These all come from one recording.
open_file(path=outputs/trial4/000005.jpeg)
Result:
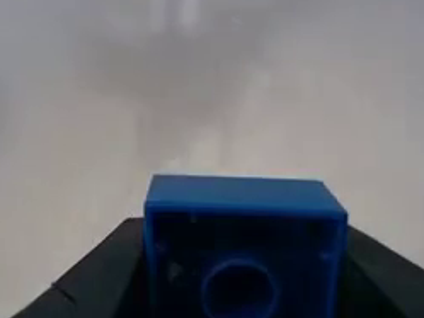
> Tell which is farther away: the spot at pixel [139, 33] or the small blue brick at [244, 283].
the spot at pixel [139, 33]
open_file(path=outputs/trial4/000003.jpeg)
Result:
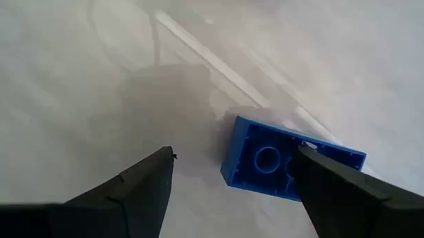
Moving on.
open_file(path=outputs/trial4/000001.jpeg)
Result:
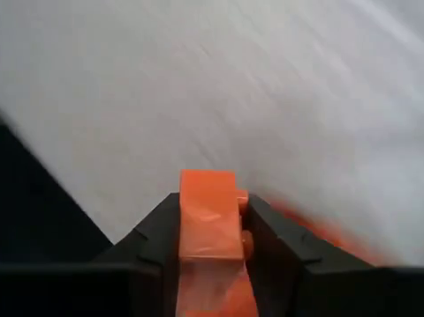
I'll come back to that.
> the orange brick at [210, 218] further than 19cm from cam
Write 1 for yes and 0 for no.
0
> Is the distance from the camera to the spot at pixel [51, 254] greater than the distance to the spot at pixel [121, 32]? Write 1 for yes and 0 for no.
1
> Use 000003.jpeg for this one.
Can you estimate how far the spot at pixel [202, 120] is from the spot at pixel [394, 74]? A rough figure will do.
11cm
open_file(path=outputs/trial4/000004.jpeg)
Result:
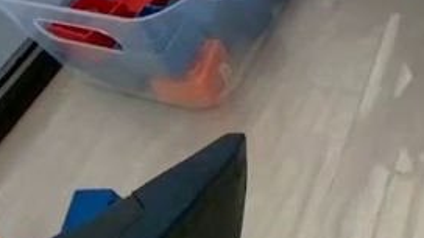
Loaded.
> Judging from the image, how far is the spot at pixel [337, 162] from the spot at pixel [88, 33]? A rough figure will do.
15cm
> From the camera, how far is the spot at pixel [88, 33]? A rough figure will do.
28cm
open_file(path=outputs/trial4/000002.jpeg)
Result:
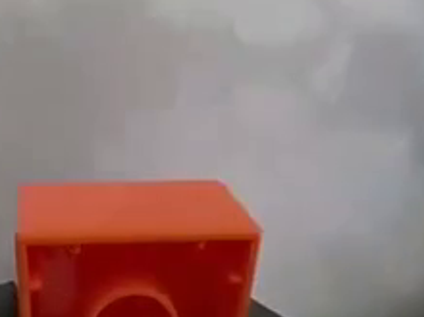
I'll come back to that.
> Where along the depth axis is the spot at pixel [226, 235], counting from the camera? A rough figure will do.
8cm
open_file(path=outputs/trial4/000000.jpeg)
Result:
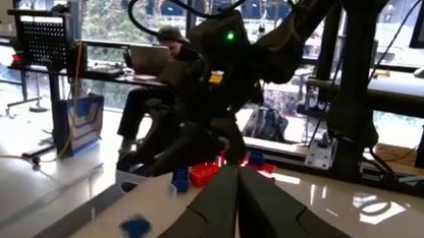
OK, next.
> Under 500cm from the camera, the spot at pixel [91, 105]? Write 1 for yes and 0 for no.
1
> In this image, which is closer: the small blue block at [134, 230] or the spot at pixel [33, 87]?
the small blue block at [134, 230]
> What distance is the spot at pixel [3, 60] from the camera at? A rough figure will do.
403cm
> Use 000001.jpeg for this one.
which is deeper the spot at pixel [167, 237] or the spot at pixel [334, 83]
the spot at pixel [334, 83]
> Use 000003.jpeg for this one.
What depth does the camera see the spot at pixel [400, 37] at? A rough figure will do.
13cm
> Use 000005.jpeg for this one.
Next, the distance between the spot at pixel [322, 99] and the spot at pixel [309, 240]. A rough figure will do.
23cm
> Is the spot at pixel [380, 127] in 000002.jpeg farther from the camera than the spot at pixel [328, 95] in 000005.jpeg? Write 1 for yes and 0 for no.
0
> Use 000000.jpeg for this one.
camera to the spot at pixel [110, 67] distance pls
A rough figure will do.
250cm
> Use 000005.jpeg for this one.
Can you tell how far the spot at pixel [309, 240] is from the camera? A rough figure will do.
9cm
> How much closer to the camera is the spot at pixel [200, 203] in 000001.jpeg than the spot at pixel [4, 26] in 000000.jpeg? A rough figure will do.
318cm
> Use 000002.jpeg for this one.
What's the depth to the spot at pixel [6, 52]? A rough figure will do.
24cm
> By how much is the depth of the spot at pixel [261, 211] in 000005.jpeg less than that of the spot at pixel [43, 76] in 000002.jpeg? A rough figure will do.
16cm
